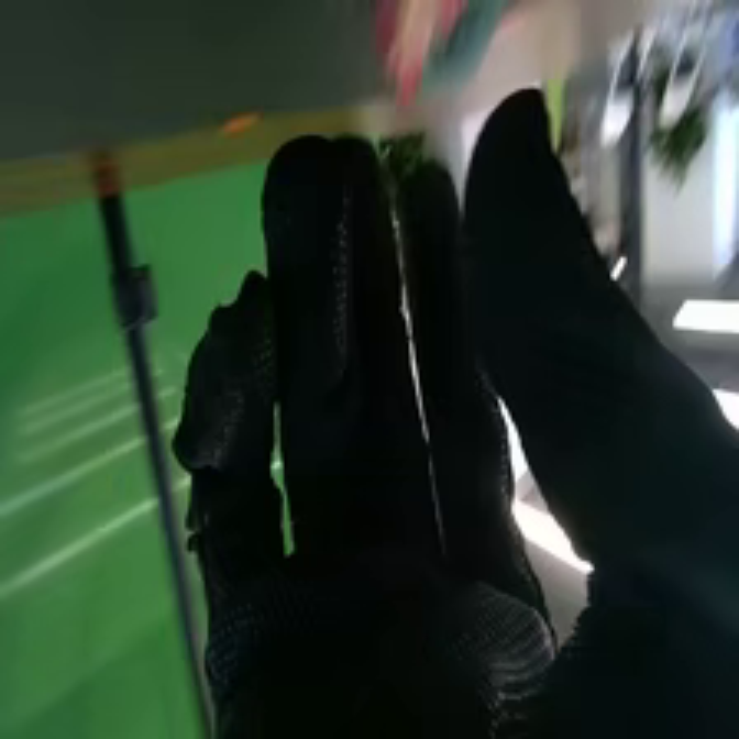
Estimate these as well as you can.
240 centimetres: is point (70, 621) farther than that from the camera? No.
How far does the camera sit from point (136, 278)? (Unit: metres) Roughly 0.359 metres.
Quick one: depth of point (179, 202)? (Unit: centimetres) Roughly 112.8 centimetres.
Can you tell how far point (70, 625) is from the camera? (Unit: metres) Roughly 1.030 metres.
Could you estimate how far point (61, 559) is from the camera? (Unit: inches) Roughly 39.6 inches.
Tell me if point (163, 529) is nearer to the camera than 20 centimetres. No.
